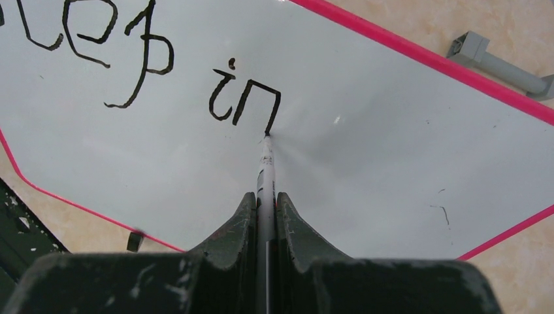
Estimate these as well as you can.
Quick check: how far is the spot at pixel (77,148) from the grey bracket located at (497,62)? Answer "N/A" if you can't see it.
49.0 cm
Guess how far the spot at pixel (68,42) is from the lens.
18.2 cm
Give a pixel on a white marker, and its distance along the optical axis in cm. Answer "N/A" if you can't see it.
(266,177), 14.6 cm
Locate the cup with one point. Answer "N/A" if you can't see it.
N/A
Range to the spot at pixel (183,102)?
18.8 cm
